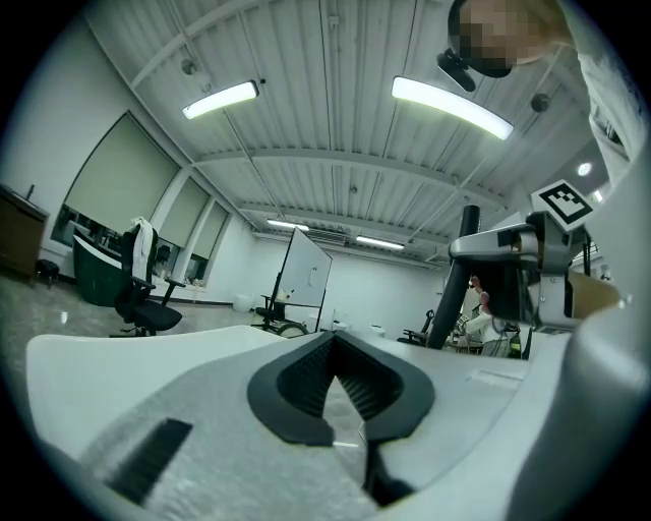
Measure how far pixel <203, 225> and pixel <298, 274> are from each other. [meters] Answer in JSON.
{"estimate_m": 3.1}
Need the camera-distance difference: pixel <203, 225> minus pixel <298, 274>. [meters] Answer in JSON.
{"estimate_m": 1.3}
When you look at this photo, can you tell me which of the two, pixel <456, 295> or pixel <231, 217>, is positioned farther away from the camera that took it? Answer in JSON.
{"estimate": "pixel <231, 217>"}
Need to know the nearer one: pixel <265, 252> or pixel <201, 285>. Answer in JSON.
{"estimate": "pixel <201, 285>"}
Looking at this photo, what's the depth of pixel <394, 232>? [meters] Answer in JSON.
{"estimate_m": 3.3}
